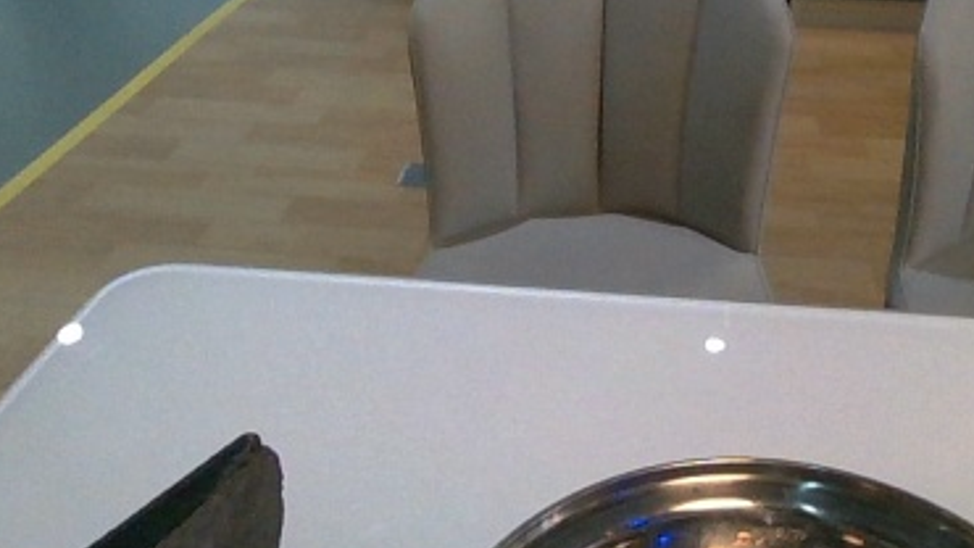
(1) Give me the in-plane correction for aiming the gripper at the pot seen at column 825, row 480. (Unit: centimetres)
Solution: right: 7.7; down: 21.7
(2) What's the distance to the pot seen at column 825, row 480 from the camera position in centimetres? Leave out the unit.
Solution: 41.8
